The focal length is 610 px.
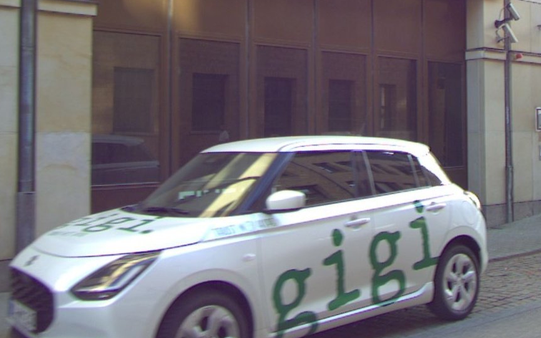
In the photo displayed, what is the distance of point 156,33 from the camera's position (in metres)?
7.80

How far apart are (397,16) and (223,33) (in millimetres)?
3484

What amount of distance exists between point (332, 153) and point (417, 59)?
640cm

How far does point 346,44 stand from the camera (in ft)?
31.8

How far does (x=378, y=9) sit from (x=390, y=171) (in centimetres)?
542

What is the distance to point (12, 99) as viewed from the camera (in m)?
6.64

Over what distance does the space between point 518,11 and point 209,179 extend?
9496mm

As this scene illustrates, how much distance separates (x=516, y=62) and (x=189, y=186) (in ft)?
30.3

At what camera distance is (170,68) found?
26.2 feet

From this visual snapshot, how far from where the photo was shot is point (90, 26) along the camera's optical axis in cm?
733

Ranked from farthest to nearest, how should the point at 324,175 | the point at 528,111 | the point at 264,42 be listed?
the point at 528,111, the point at 264,42, the point at 324,175

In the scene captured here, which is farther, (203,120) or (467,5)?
(203,120)

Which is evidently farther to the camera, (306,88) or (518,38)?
(518,38)

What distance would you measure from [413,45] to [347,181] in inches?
258

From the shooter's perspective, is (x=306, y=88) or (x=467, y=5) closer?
(x=306, y=88)

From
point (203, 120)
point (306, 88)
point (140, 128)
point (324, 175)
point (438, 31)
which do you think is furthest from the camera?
point (203, 120)

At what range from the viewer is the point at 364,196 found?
4.67 m

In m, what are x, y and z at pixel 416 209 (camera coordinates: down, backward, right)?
(0.30, -4.89, 1.15)

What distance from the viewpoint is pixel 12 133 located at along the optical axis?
6627 millimetres

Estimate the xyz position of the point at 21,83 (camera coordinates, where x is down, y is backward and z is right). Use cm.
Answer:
(-87, -650, -266)

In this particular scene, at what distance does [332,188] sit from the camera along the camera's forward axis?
16.6ft

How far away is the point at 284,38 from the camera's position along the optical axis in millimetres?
8999

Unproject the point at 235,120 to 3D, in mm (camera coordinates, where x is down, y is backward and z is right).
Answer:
(-671, -8640, -489)
